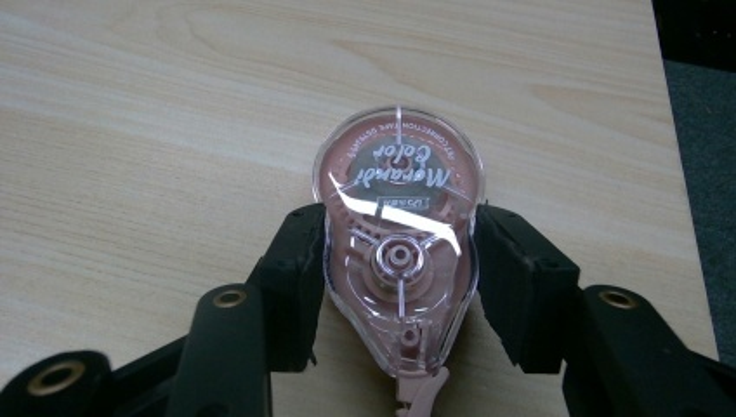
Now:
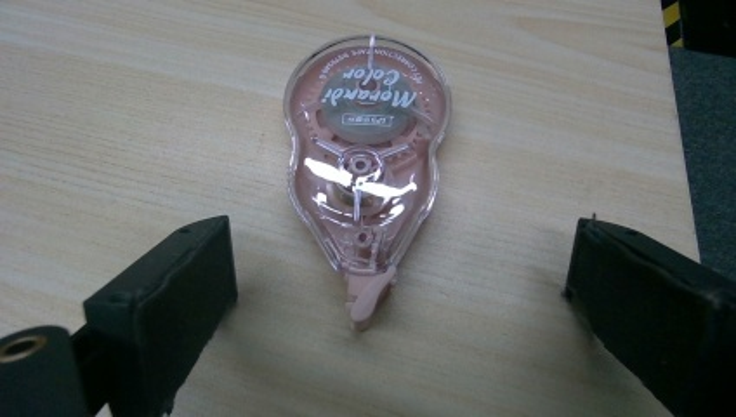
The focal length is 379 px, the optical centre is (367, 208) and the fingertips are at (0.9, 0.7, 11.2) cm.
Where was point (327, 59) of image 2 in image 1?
[355, 135]
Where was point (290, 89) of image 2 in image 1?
[319, 167]
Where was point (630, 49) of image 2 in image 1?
[641, 121]
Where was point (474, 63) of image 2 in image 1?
[496, 135]
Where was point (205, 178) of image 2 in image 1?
[244, 265]
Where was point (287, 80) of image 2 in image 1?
[316, 157]
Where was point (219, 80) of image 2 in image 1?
[247, 156]
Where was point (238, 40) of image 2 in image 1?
[263, 110]
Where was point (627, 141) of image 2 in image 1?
[643, 219]
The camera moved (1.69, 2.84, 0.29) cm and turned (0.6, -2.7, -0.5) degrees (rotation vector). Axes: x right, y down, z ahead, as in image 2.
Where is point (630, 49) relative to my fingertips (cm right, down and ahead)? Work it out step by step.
Same point in image 1: (641, 121)
Lens distortion: small
With the camera's turn undone = (641, 121) rotated by (-0.6, 2.7, 0.5) degrees = (669, 125)
Shift in y = 125 - 49 = 76 px
Pixels from centre = 125 - 208 = -83 px
Depth = (focal length * move down - pixels from centre * move ahead) / shift = (379 * 2.84 - (-83) * 0.29) / 76 = (1076.36 - (-24.07)) / 76 = 1100.43 / 76 = 14.5 cm
Right of the camera = (x - centre x) * depth / focal length = (630 - 367) * 14.5 / 379 = 10.1 cm
Down from the camera = (y - centre y) * depth / focal length = (49 - 208) * 14.5 / 379 = -6.1 cm
From the fingertips = (right, down, depth) - fingertips = (10.1, -6.1, 14.5) - (0.9, 0.7, 11.2) = (9.2, -6.8, 3.3) cm
Would closing now pinch that exact spot? no
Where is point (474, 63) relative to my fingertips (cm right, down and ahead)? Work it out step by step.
Same point in image 1: (496, 135)
Lens distortion: small
With the camera's turn undone = (496, 135) rotated by (-0.6, 2.7, 0.5) degrees = (517, 139)
Shift in y = 139 - 63 = 76 px
Pixels from centre = 139 - 208 = -69 px
Depth = (focal length * move down - pixels from centre * move ahead) / shift = (379 * 2.84 - (-69) * 0.29) / 76 = (1076.36 - (-20.01)) / 76 = 1096.37 / 76 = 14.4 cm
Right of the camera = (x - centre x) * depth / focal length = (474 - 367) * 14.4 / 379 = 4.1 cm
Down from the camera = (y - centre y) * depth / focal length = (63 - 208) * 14.4 / 379 = -5.5 cm
From the fingertips = (right, down, depth) - fingertips = (4.1, -5.5, 14.4) - (0.9, 0.7, 11.2) = (3.2, -6.2, 3.2) cm
Would closing now pinch that exact spot? no
